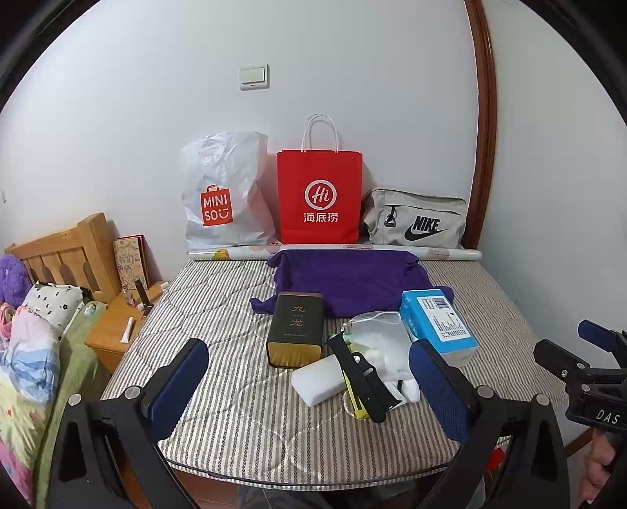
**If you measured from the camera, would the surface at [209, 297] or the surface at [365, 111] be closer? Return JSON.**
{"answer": "surface at [209, 297]"}

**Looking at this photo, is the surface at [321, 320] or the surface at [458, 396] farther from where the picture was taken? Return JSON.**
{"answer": "surface at [321, 320]"}

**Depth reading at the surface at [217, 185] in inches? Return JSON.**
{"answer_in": 21.6}

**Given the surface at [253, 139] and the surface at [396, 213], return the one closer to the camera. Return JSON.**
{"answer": "surface at [253, 139]"}

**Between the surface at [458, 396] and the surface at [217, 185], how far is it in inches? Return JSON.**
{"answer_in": 24.4}

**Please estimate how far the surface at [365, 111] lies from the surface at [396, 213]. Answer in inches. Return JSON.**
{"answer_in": 13.2}

